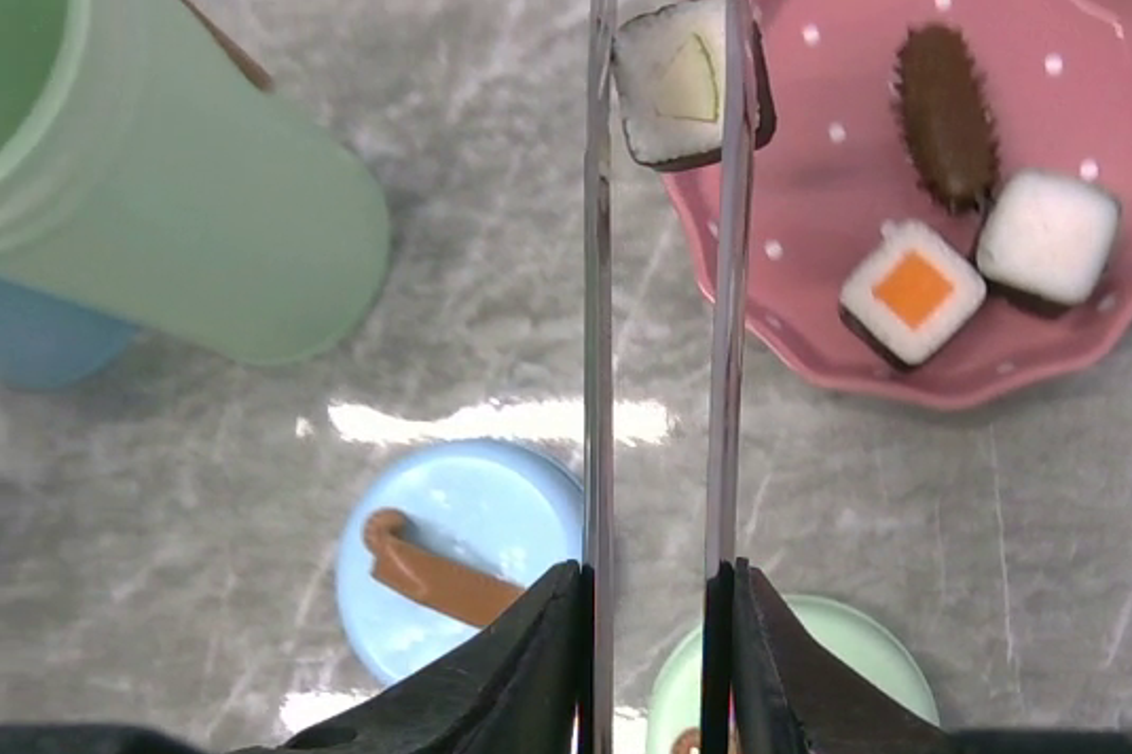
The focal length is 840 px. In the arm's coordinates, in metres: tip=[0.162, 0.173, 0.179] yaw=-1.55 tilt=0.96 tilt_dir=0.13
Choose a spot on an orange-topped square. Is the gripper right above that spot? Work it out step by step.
Orange-topped square: pixel (915, 289)
Where the gripper would land: (749, 568)
Gap right in the image: about 0.061 m
Gap up in the image: about 0.099 m
Image right, in the arm's axes = (cos(yaw), sin(yaw)) = (cos(-1.55), sin(-1.55)) = (0.021, -1.000)
Image up, in the arm's axes = (-sin(yaw), cos(yaw)) = (1.000, 0.021)
Move = gap right * image right + gap up * image up = 0.061 * (0.021, -1.000) + 0.099 * (1.000, 0.021) = (0.100, -0.059) m
New position = tip + move = (0.162, 0.173) + (0.100, -0.059) = (0.262, 0.114) m
Distance to move = sqrt(0.100^2 + (-0.059)^2) = 0.116 m
Lined up (within 0.02 m)? 0.116 >= 0.02, so no
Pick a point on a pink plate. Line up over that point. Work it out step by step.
Pink plate: pixel (1099, 96)
Where the gripper would land: (749, 568)
Gap right in the image: about 0.134 m
Gap up in the image: about 0.178 m
Image right, in the arm's axes = (cos(yaw), sin(yaw)) = (cos(-1.55), sin(-1.55)) = (0.021, -1.000)
Image up, in the arm's axes = (-sin(yaw), cos(yaw)) = (1.000, 0.021)
Move = gap right * image right + gap up * image up = 0.134 * (0.021, -1.000) + 0.178 * (1.000, 0.021) = (0.181, -0.130) m
New position = tip + move = (0.162, 0.173) + (0.181, -0.130) = (0.343, 0.043) m
Distance to move = sqrt(0.181^2 + (-0.130)^2) = 0.223 m
Lined up before the move (within 0.02 m)? 0.223 >= 0.02, so no
